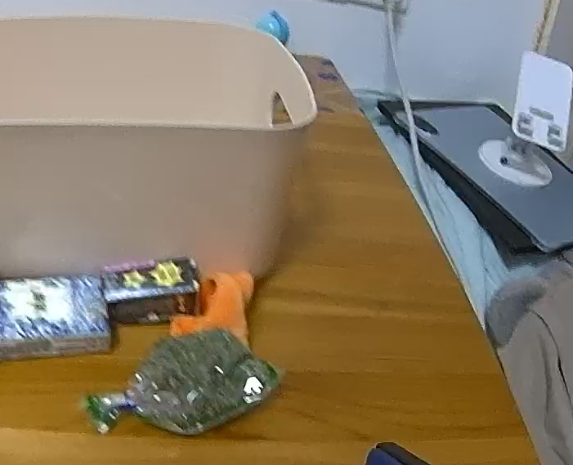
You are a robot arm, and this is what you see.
Question: Report the depth value at the spot at (104, 362). Measure in cm.
Answer: approx. 31.0 centimetres

Question: Find the distance between the spot at (62, 128) and the camera. Measure in cm.
Answer: approx. 27.7 centimetres

Question: What's the z-distance of the spot at (416, 87) from the camera? Measure in cm.
Answer: approx. 87.2 centimetres

